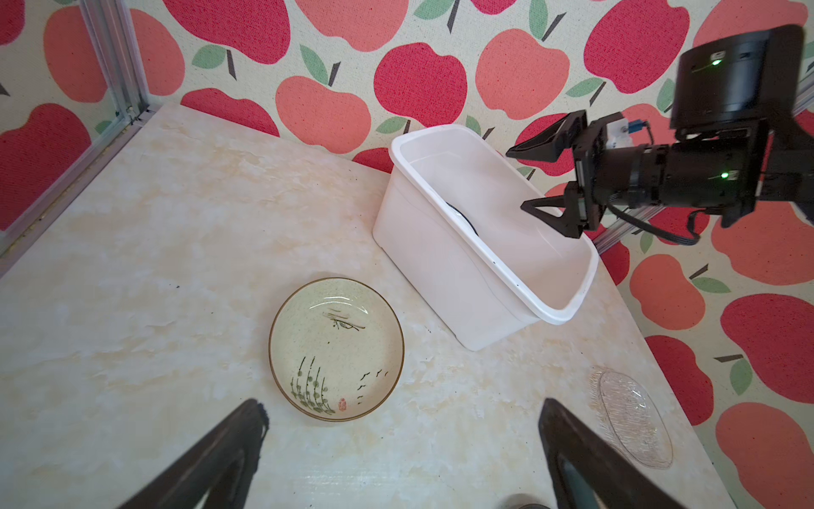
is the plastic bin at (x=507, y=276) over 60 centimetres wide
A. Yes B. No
B
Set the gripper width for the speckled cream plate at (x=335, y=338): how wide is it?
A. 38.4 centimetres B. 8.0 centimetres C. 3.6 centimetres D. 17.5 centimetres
D
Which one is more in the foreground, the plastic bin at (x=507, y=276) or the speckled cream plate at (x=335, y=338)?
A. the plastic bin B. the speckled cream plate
A
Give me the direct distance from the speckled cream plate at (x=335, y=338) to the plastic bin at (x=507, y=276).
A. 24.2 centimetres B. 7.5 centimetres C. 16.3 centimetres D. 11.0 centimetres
A
